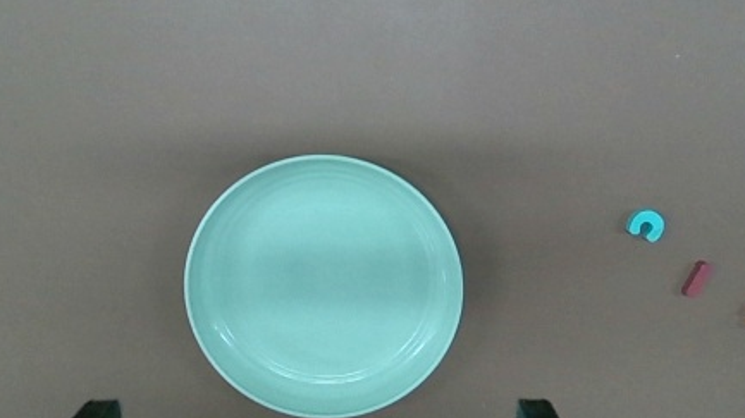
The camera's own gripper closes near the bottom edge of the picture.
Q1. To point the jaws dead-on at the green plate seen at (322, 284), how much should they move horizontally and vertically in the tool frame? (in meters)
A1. Shift 0.020 meters to the left and 0.057 meters down.

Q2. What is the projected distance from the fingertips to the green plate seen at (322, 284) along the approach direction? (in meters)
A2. Estimated 0.326 meters.

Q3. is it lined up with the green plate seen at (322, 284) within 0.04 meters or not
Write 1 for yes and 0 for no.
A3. 0

